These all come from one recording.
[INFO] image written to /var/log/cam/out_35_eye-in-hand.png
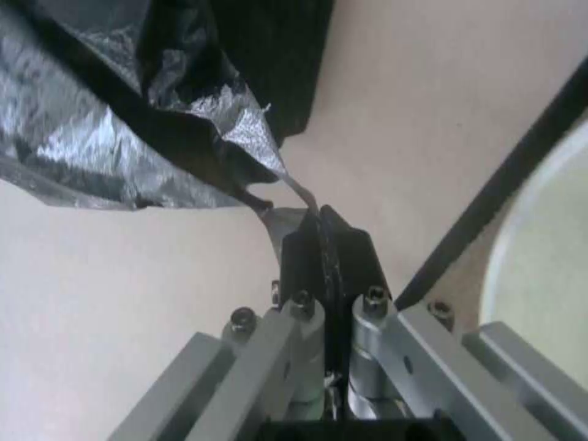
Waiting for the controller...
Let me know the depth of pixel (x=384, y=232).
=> Pixel (x=384, y=232) lies at roughly 54.9 cm from the camera.
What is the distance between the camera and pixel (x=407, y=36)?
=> In camera coordinates, pixel (x=407, y=36) has a depth of 35.6 cm.
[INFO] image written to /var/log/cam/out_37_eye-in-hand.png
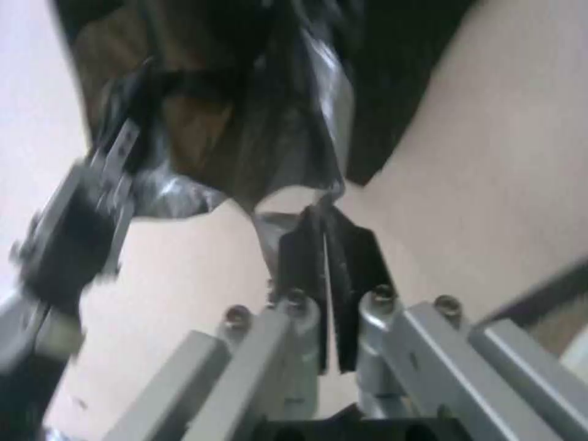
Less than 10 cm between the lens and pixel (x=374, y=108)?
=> nope
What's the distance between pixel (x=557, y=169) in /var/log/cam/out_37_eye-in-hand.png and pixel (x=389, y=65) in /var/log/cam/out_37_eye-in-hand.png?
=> The vector from pixel (x=557, y=169) in /var/log/cam/out_37_eye-in-hand.png to pixel (x=389, y=65) in /var/log/cam/out_37_eye-in-hand.png has a length of 27.3 cm.
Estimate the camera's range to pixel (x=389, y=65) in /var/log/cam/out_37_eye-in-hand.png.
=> Relative to the camera, pixel (x=389, y=65) in /var/log/cam/out_37_eye-in-hand.png sits at a depth of 29.9 cm.
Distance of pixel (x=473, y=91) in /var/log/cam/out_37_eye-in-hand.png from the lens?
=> Pixel (x=473, y=91) in /var/log/cam/out_37_eye-in-hand.png appears at a camera distance of 34.9 cm.
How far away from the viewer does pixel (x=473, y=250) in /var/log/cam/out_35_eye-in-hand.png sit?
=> Relative to the camera, pixel (x=473, y=250) in /var/log/cam/out_35_eye-in-hand.png sits at a depth of 58.7 cm.
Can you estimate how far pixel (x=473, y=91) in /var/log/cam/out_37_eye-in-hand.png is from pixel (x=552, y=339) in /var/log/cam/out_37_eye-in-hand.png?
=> The distance from pixel (x=552, y=339) in /var/log/cam/out_37_eye-in-hand.png to pixel (x=473, y=91) in /var/log/cam/out_37_eye-in-hand.png is 39.4 cm.
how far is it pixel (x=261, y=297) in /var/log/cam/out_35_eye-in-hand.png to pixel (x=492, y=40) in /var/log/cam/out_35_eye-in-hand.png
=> The Euclidean distance from pixel (x=261, y=297) in /var/log/cam/out_35_eye-in-hand.png to pixel (x=492, y=40) in /var/log/cam/out_35_eye-in-hand.png measures 48.2 cm.
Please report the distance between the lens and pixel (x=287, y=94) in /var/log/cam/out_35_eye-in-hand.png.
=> Pixel (x=287, y=94) in /var/log/cam/out_35_eye-in-hand.png is at a depth of 32.6 cm.
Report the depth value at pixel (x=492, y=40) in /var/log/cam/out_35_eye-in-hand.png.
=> The z-distance from the camera to pixel (x=492, y=40) in /var/log/cam/out_35_eye-in-hand.png is 37.2 cm.
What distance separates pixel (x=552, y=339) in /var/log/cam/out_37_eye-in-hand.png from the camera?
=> The camera is separated from pixel (x=552, y=339) in /var/log/cam/out_37_eye-in-hand.png by 51.2 cm.
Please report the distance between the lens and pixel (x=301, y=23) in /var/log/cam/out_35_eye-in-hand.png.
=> The estimated depth of pixel (x=301, y=23) in /var/log/cam/out_35_eye-in-hand.png from the camera is 29.0 cm.
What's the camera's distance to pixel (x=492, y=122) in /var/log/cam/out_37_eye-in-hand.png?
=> The camera is separated from pixel (x=492, y=122) in /var/log/cam/out_37_eye-in-hand.png by 36.5 cm.
